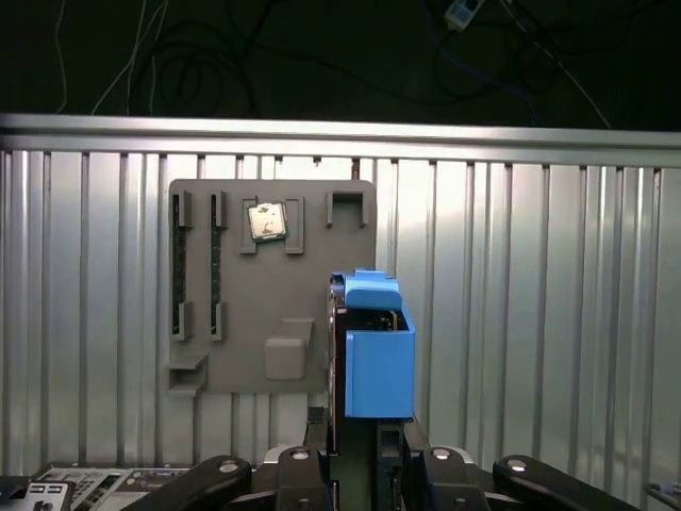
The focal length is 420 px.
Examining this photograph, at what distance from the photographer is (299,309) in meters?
0.428

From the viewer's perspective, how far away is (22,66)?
1.242m

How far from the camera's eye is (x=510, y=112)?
1.257 m

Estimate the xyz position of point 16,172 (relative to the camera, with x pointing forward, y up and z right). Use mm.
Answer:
(427, 91, -332)

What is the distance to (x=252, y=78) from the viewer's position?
1.240m

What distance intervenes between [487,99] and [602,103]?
351mm

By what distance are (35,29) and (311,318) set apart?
4.624 ft

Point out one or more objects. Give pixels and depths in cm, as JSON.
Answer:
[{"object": "grey fixture plate", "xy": [266, 319], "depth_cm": 42.7}, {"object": "disk", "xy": [378, 362], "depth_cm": 11.9}, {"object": "small chip", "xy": [266, 221], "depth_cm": 41.2}]

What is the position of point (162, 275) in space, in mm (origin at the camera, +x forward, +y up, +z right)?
(435, -14, -185)

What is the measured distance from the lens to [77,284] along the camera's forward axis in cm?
43.2

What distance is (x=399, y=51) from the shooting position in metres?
1.245

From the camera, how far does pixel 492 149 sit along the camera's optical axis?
43.5 cm

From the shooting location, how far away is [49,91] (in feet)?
4.077

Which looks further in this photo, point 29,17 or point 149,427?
point 29,17

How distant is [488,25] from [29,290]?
1.339 meters

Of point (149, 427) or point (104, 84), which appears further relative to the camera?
point (104, 84)

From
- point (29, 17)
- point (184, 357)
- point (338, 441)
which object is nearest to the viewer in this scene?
point (338, 441)

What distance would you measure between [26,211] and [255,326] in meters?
0.265
